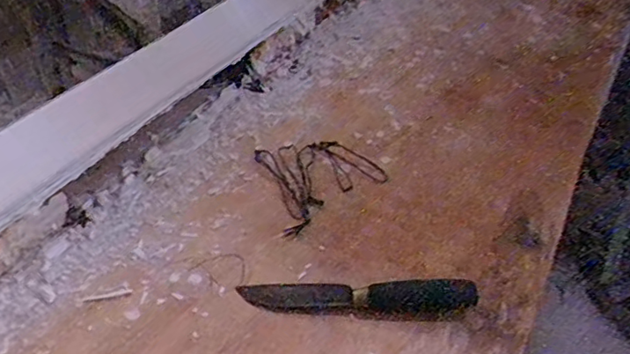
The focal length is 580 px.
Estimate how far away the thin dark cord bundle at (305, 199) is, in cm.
67.7
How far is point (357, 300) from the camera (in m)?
0.52
